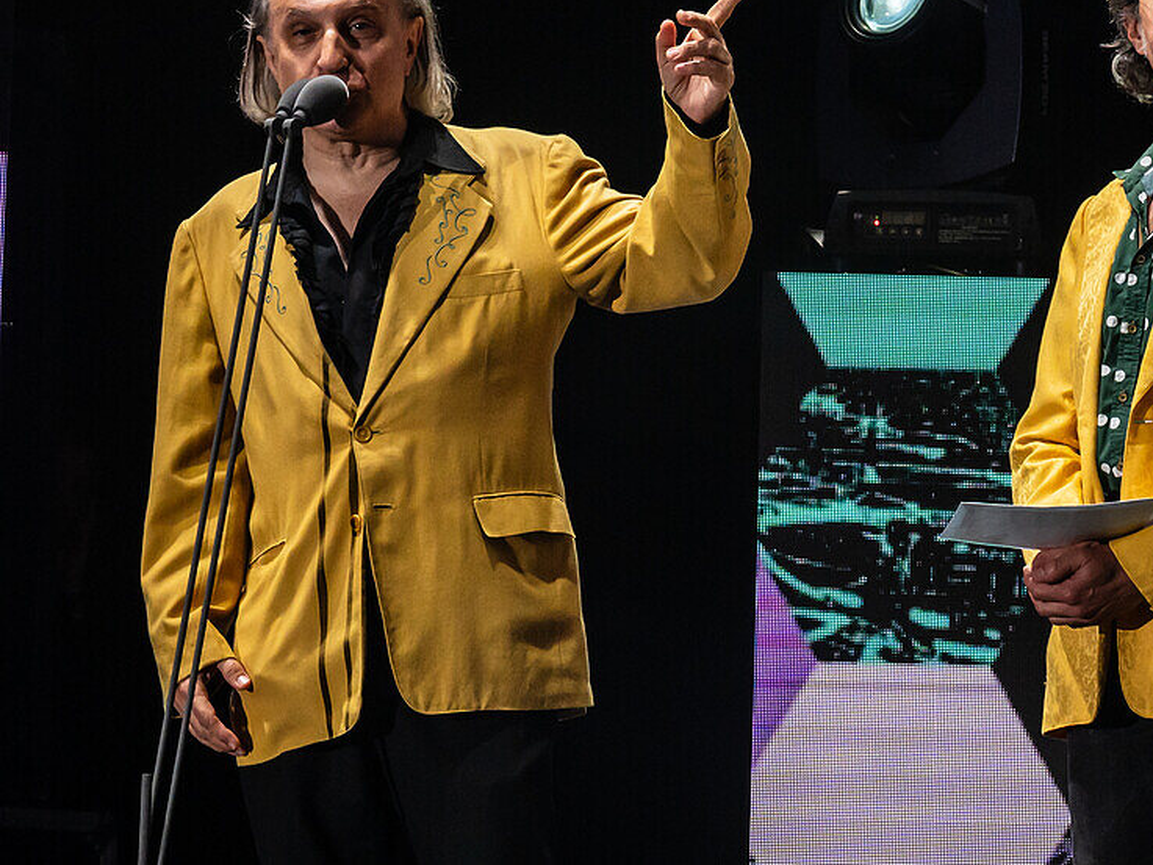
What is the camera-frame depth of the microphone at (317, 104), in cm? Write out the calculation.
Opposite edges: (278, 113), (347, 87)
Physical span across the view ≈ 8.8 cm
Apparent span = √((347 - 278)² + (113 - 87)²) = 74 px
Focal length ≈ 4310 px
Distance = focal length · physical span / apparent span = 4310 · 8.8 / 74 = 512.5 cm
